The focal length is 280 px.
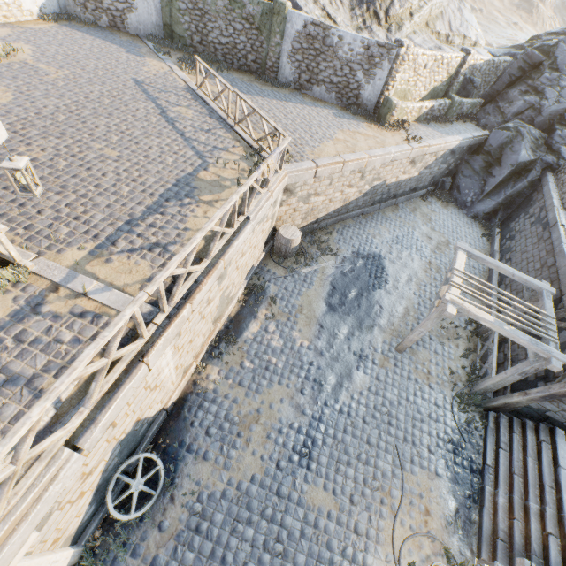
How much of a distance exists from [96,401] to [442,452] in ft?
29.5

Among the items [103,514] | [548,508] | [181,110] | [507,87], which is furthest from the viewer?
[507,87]

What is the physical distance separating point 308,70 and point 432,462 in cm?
1774

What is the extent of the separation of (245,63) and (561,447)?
68.1 ft

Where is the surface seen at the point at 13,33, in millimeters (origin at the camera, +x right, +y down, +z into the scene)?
(-12281, -11394, 12906)

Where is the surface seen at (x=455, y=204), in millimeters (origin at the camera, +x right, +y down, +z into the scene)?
(10892, -4931, 17828)

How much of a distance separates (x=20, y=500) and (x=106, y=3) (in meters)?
22.2

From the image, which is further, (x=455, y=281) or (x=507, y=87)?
(x=507, y=87)

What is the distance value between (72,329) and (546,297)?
12.6m

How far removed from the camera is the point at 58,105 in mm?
9750

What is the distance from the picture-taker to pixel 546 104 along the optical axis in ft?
50.2

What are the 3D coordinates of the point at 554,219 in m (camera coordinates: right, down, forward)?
(11.52, -2.68, 11.99)

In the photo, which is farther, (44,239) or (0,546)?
(44,239)

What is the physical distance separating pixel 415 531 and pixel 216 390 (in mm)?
6064

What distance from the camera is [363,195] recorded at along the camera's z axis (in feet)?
45.5

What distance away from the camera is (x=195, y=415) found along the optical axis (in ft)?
24.8

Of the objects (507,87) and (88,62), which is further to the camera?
(507,87)

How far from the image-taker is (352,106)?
15195 millimetres

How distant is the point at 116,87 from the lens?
11.5 meters

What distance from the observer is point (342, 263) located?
1245cm

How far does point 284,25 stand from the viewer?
45.1ft

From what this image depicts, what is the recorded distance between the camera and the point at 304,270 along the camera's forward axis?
460 inches

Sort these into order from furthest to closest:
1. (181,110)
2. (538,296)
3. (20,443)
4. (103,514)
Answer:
(181,110)
(538,296)
(103,514)
(20,443)
